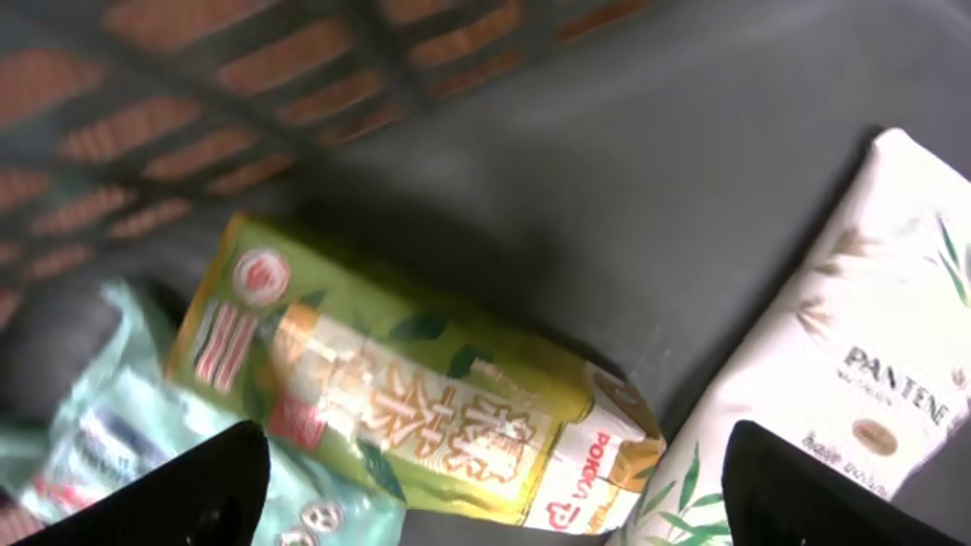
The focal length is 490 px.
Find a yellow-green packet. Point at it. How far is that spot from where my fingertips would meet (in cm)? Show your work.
Where the fingertips would meet: at (481, 449), depth ≈ 9.5 cm
Yellow-green packet: at (440, 404), depth ≈ 13.1 cm
Forward = object depth - fingertip depth = 13.1 - 9.5 = 3.6 cm
Right of the fingertips ≈ -1.1 cm
Down from the fingertips ≈ 0.1 cm
Total distance = √(forward² + right² + down²) = √(3.6² + (-1.1)² + 0.1²) = 3.8 cm
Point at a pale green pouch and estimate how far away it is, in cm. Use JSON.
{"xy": [129, 422], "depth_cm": 15.5}
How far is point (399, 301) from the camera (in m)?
0.137
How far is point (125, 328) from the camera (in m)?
0.164
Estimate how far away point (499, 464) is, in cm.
13.3
